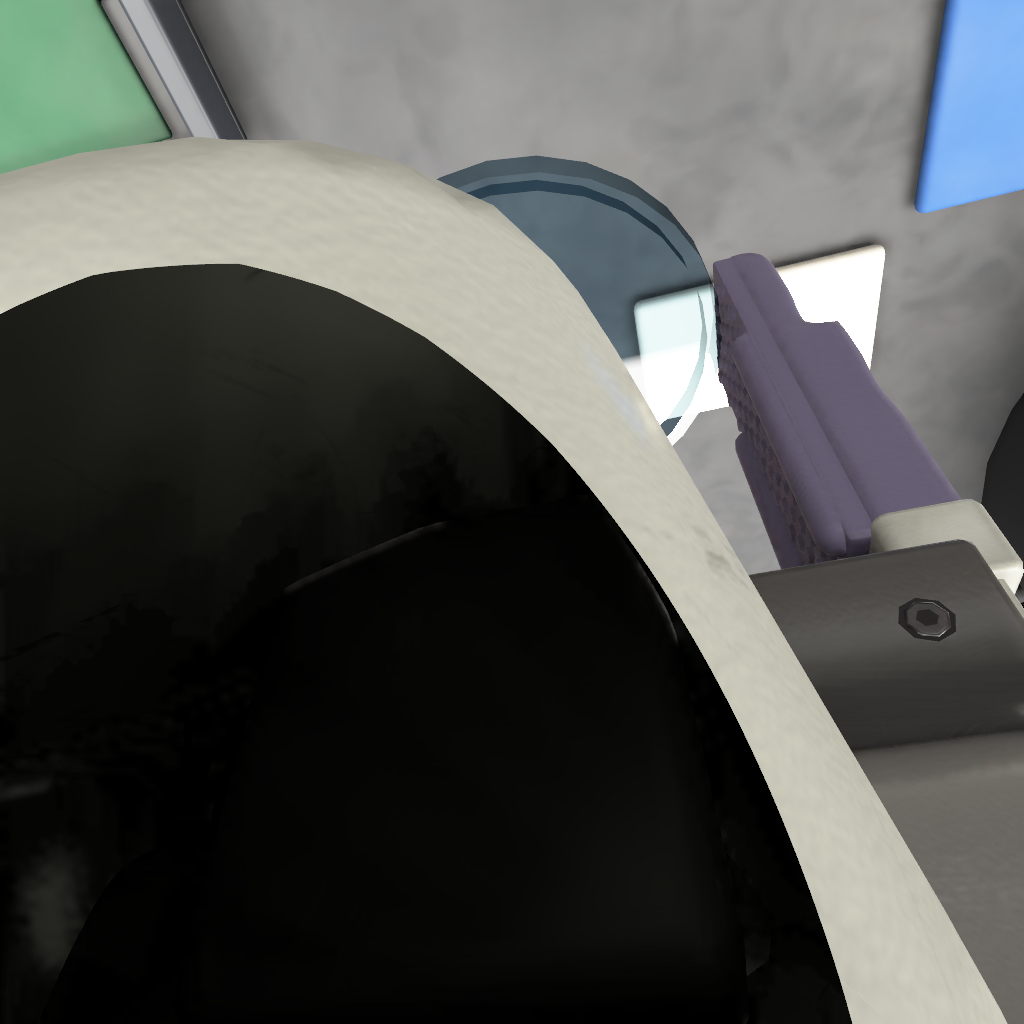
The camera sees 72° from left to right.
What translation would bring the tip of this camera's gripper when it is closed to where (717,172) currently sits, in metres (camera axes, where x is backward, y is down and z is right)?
(-0.129, -0.105, 0.079)

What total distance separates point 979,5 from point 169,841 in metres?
0.331

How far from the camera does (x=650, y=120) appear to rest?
10.62 inches

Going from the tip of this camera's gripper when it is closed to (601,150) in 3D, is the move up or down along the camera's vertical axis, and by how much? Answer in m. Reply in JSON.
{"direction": "up", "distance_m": 0.110}

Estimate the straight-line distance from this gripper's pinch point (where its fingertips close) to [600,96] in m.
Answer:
0.167

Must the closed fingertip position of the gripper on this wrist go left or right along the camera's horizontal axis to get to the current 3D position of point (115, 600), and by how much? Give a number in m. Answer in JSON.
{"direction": "left", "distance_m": 0.031}

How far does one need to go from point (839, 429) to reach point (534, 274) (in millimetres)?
84

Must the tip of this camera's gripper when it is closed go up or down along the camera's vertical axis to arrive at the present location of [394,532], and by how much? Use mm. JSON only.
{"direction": "down", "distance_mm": 35}

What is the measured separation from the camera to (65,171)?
19 millimetres

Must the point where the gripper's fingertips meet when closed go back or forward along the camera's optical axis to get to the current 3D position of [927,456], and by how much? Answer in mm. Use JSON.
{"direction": "back", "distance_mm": 64}

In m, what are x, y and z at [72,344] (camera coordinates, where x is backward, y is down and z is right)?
(-0.027, -0.006, -0.017)

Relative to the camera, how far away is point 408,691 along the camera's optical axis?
0.156ft

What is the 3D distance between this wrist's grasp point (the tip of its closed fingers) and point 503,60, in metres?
0.165

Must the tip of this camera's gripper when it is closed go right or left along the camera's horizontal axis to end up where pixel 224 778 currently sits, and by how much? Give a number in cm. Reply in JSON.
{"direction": "left", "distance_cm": 3.4}

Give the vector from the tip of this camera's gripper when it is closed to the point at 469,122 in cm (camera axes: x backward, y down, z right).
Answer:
(-11.4, -11.7, -2.1)

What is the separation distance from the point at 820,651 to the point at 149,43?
0.273m

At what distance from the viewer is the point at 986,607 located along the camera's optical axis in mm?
64

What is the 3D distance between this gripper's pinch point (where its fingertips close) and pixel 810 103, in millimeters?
199

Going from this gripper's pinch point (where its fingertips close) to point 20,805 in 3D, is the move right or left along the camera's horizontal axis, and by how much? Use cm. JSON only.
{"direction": "left", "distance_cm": 5.1}

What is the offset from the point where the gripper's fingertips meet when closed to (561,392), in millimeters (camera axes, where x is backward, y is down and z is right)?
(133, 29, -3)
